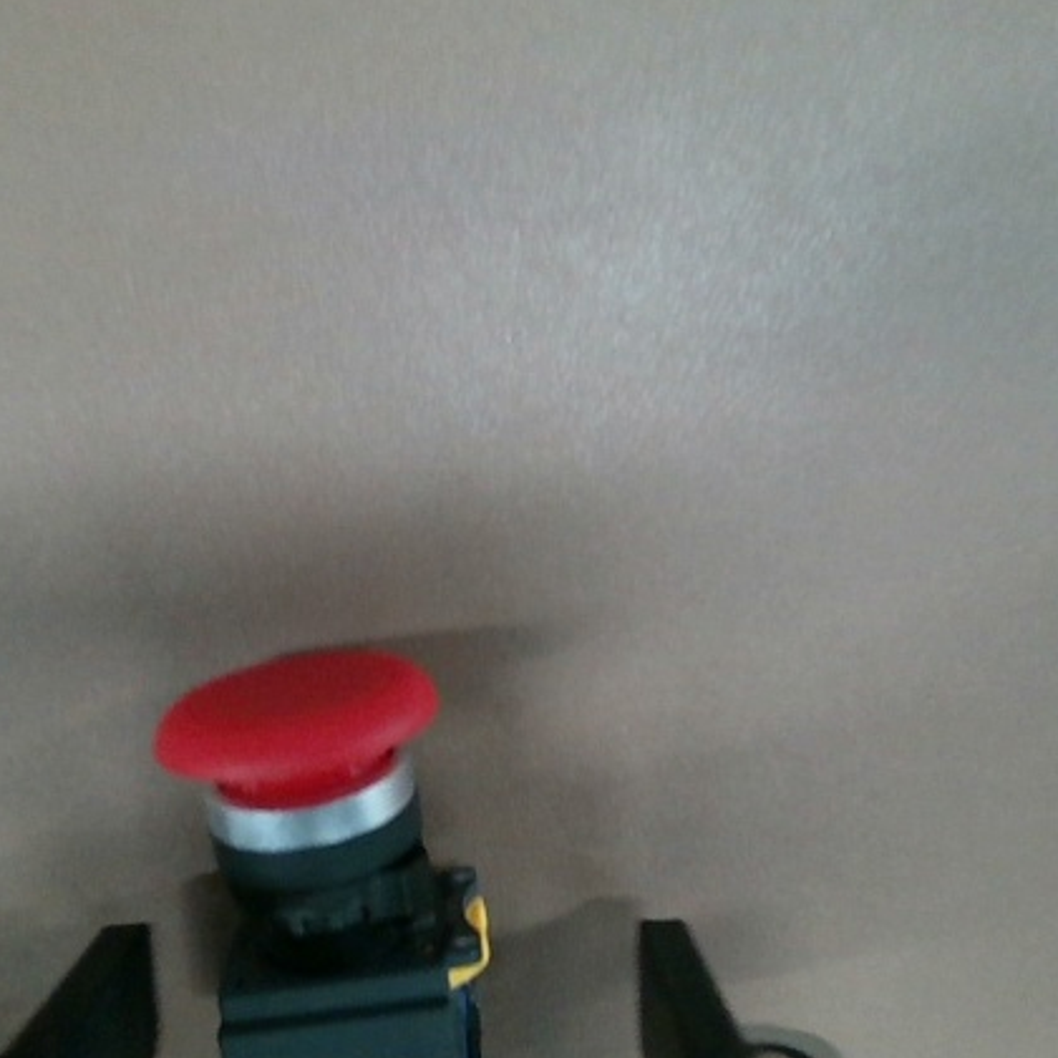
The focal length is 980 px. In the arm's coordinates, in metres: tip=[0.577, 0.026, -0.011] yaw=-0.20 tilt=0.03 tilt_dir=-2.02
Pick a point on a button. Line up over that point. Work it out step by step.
Button: pixel (308, 822)
Spot straight below the gripper: (395, 953)
Offset right in the image ≈ -0.010 m
Offset up in the image ≈ 0.033 m
Image right, in the arm's axes = (cos(yaw), sin(yaw)) = (cos(-0.20), sin(-0.20)) = (0.980, -0.199)
Image up, in the arm's axes = (-sin(yaw), cos(yaw)) = (0.199, 0.980)
Move = offset right × image right + offset up × image up = -0.010 × (0.980, -0.199) + 0.033 × (0.199, 0.980) = (-0.003, 0.034) m
Target = tip + move = (0.577, 0.026) + (-0.003, 0.034) = (0.574, 0.060) m
Distance to move = √((-0.003)² + 0.034²) = 0.034 m
Lined up before moving (within 0.02 m)? 0.034 ≥ 0.02, so no
